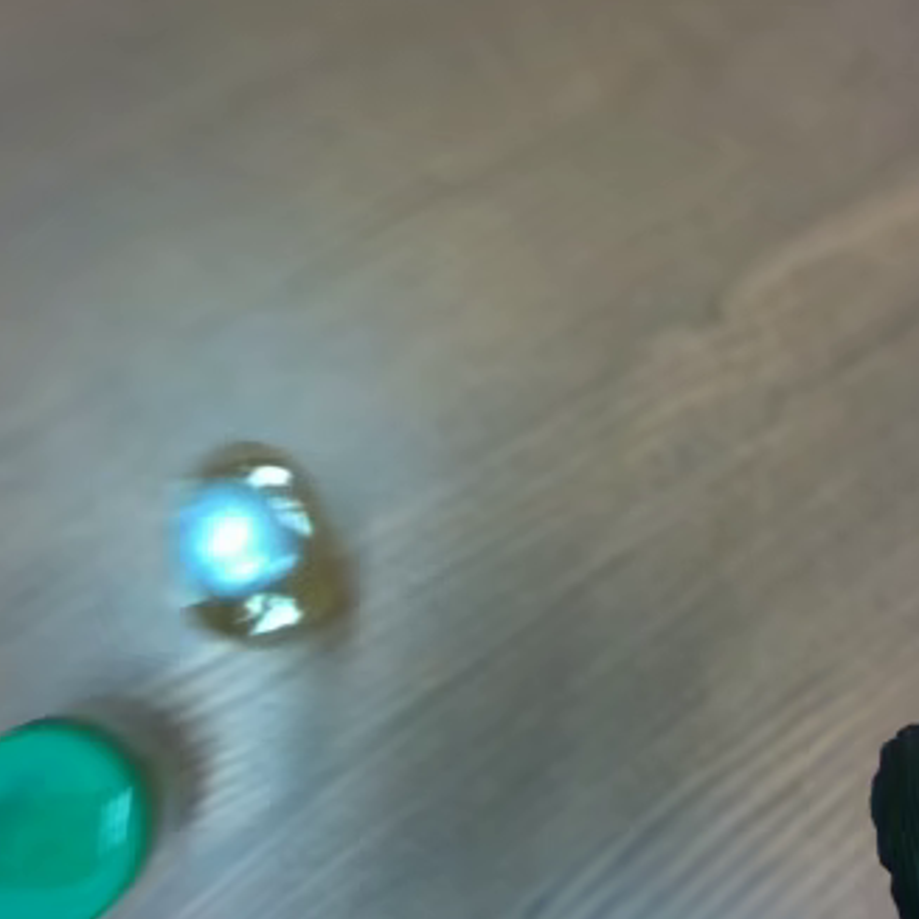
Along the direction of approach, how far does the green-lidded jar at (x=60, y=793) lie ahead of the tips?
143 millimeters forward.
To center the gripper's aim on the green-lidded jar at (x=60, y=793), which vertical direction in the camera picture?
Down.
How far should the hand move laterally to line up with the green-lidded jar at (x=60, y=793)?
Something like 123 millimeters to the left.
